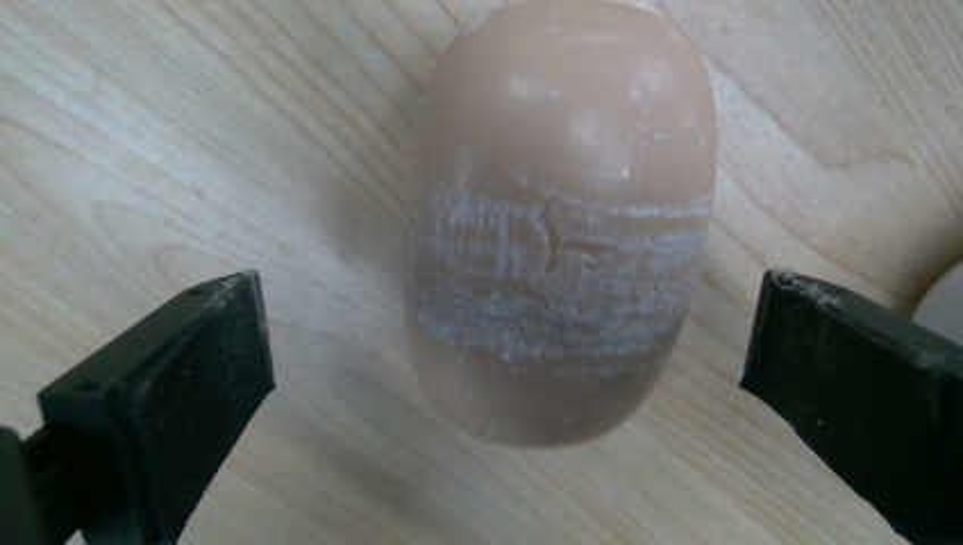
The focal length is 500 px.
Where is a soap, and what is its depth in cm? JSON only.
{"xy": [562, 216], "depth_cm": 7.5}
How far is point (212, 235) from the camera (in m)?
0.11
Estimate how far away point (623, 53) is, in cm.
7.2
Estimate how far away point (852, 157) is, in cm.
10.4
